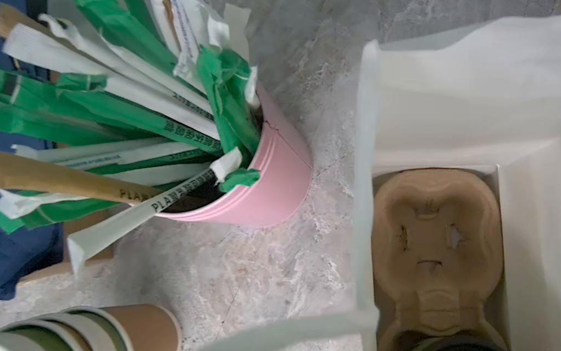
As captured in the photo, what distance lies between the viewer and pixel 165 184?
25.2 cm

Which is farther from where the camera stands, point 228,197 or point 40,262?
point 40,262

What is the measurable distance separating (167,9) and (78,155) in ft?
0.289

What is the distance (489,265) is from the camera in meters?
0.264

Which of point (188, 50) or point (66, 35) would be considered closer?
point (66, 35)

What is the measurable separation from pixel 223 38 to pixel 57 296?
36.4cm

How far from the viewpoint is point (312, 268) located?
1.160 ft

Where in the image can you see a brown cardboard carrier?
(434,220)

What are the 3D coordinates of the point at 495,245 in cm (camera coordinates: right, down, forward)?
(16.9, 5.1, 26.4)

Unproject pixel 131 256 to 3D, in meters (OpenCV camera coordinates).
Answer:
(-0.146, 0.078, 0.405)

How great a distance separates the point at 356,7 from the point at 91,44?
0.871ft

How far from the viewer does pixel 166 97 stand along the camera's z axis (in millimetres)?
240

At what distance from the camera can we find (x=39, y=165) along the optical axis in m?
0.176

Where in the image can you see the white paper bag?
(514, 84)

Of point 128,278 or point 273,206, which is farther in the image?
point 128,278

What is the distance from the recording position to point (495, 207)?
0.267 m

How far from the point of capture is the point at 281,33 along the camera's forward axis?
39.9 centimetres

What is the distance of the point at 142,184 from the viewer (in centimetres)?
23.5

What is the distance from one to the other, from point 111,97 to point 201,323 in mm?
231
